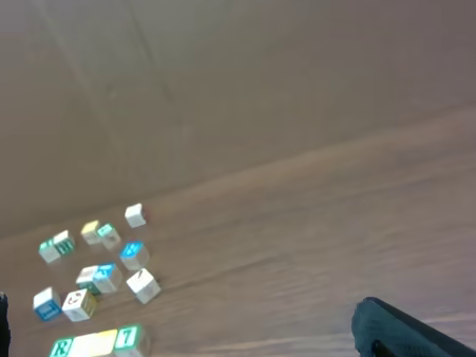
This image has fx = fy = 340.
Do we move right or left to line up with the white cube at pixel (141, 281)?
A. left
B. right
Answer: A
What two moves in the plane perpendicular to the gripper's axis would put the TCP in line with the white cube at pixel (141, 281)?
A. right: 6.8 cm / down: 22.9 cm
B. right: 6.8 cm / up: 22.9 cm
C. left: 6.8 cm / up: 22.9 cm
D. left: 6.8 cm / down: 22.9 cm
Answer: D
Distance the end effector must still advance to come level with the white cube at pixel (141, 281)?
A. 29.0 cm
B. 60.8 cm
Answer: A
